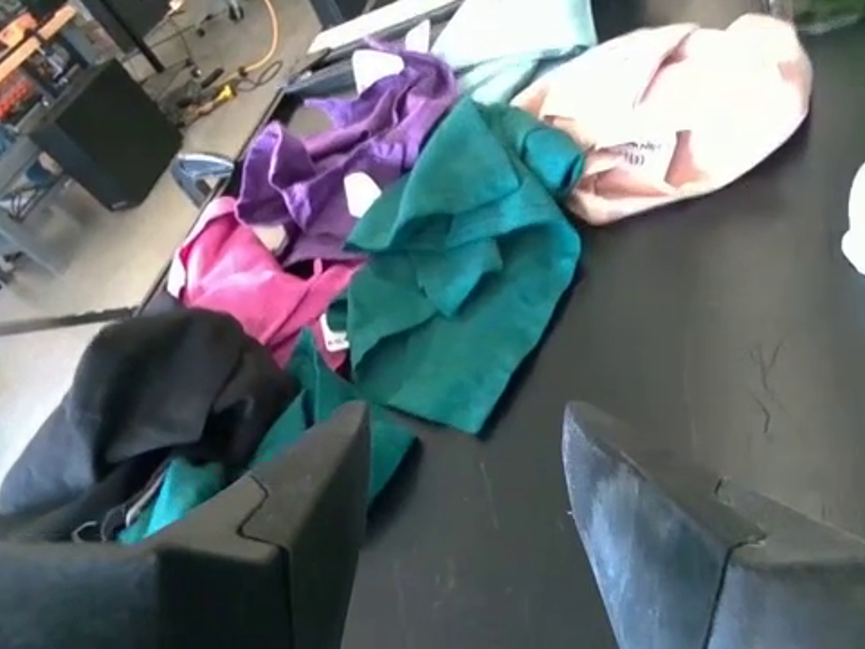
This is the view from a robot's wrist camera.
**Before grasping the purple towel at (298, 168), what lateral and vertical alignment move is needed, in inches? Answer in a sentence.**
In its own frame, the gripper should go toward the purple towel at (298, 168) by 4.0 inches to the left and 0.8 inches up.

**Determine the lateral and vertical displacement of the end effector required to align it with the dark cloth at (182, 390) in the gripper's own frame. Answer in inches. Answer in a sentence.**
In the tool frame, pointing the fingers straight at the dark cloth at (182, 390) calls for a shift of 5.5 inches to the left and 3.2 inches down.

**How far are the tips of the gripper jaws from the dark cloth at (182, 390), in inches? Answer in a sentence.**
The gap from the gripper tips to the dark cloth at (182, 390) is around 9.7 inches.

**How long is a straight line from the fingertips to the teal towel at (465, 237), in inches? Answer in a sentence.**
From the end effector fingertips to the teal towel at (465, 237) it is 10.0 inches.

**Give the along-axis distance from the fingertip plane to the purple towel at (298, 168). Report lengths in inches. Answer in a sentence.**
The fingertips would draw level with the purple towel at (298, 168) after a forward move of 13.6 inches.

